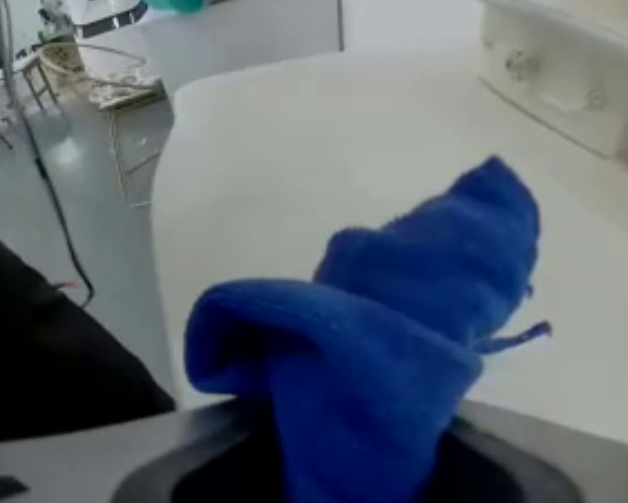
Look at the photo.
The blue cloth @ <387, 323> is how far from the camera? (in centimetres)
6.9
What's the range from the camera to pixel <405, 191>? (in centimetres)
19.6
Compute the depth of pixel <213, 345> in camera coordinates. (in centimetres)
9.2
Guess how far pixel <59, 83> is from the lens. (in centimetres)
289.5
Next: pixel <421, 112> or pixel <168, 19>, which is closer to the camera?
pixel <421, 112>
